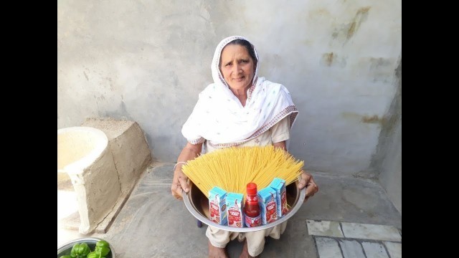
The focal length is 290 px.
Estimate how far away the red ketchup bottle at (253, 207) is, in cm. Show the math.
Opposite edges: (250, 182), (253, 227)
Real size ≈ 20.6 cm
Size in pixels = √((253 - 250)² + (227 - 182)²) = 45 px
Depth = focal length · real size / size in pixels = 290 · 20.6 / 45 = 132.8 cm
